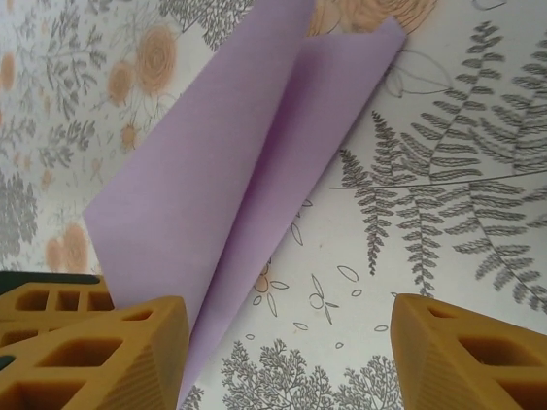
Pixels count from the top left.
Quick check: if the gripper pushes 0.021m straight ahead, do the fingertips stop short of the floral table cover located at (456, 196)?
yes
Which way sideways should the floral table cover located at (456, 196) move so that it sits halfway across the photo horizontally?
left
